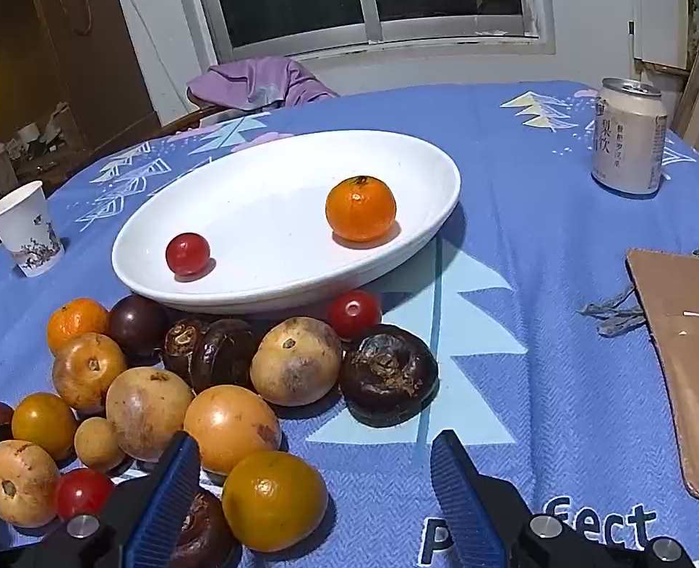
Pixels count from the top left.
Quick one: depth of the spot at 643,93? 27.0 cm
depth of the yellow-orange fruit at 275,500 13.2 cm
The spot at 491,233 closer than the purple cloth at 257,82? Yes
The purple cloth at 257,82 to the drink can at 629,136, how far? 104.1 cm
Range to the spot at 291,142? 41.7 cm
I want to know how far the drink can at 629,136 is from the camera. 28.8 cm
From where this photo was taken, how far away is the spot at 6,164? 106.9 cm
